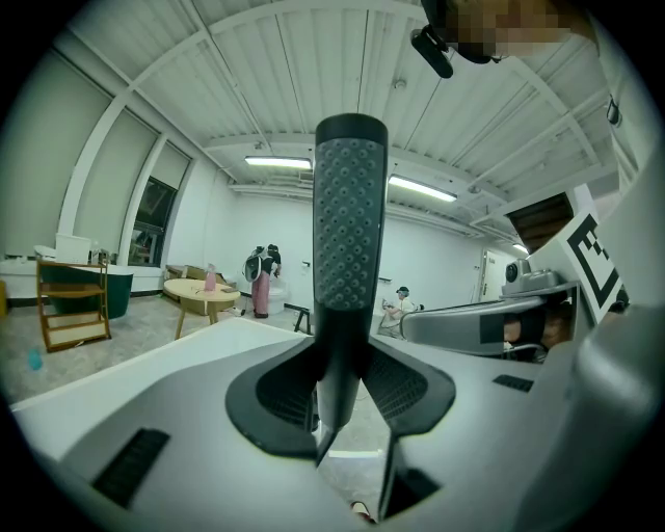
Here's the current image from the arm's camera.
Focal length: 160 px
Query: From the camera, how far is the spot at (190, 240)?
(A) 1.09 meters (B) 2.34 meters
Result: B
Query: distance camera the spot at (432, 235)
(A) 3.44 meters (B) 6.20 meters
Result: A
Query: What's the range from the camera to the spot at (329, 189)?
(A) 0.03 meters (B) 0.01 meters (C) 0.06 meters (D) 0.02 meters
Result: C
Query: nearer the camera? the spot at (338, 177) or the spot at (206, 254)
(A) the spot at (206, 254) (B) the spot at (338, 177)
Result: B
Query: Between the spot at (197, 263) and the spot at (263, 206), which is at greater depth?
(A) the spot at (263, 206) (B) the spot at (197, 263)
Result: A
